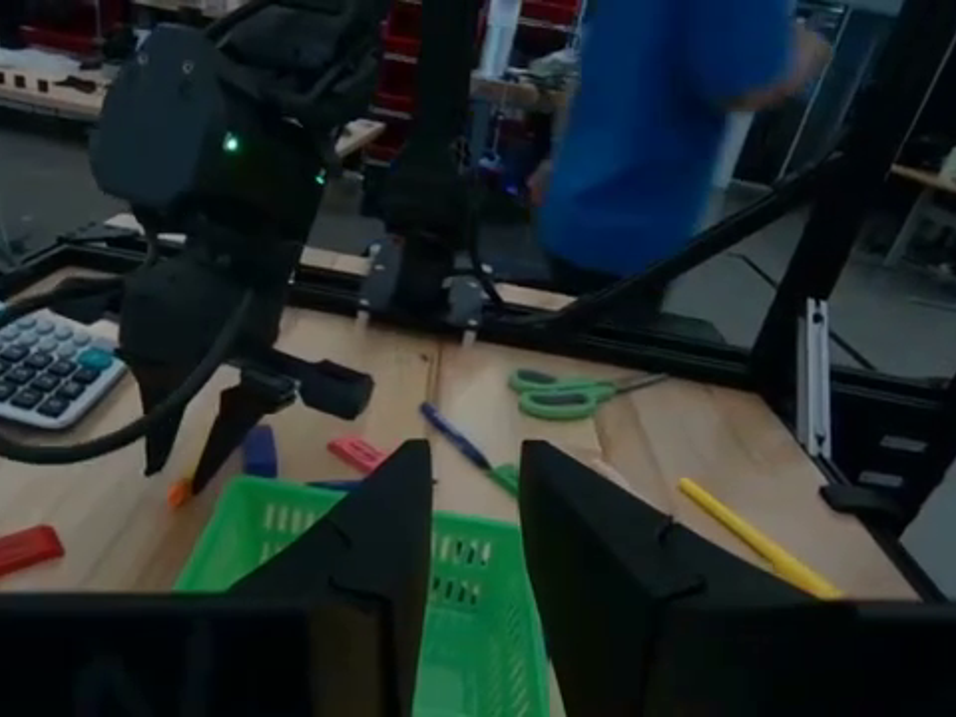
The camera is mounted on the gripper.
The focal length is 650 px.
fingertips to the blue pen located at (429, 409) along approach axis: 37.0 cm
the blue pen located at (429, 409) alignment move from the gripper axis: left: 0.9 cm and down: 15.2 cm
